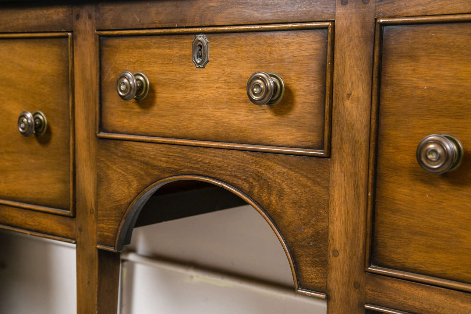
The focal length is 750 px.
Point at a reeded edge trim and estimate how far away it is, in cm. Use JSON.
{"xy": [218, 29], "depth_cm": 97.6}
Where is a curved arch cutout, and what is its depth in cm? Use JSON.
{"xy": [155, 186], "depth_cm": 105.8}
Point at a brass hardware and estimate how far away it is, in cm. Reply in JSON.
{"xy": [439, 153], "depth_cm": 83.4}
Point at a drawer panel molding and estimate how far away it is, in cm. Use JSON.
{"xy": [220, 87], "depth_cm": 98.2}
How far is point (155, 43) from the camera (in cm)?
103.5
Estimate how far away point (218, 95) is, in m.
0.985
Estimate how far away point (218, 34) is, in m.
0.981
